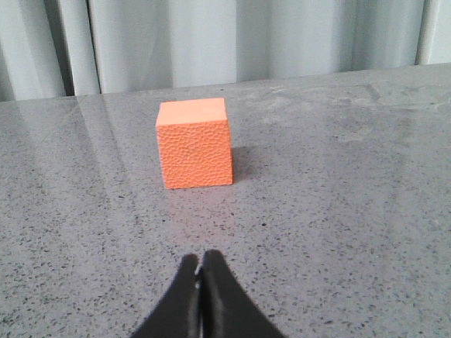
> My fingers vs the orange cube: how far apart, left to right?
0.010 metres left
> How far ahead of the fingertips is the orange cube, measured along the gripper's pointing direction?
0.202 metres
